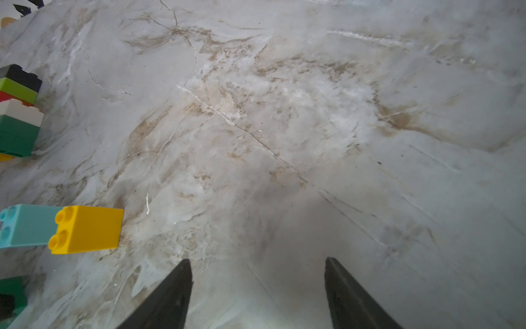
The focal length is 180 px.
What lateral correction lines the TCP up with the yellow brick at [88, 231]?
132 millimeters to the left

Depth reading at the yellow brick at [88, 231]?
141 millimeters

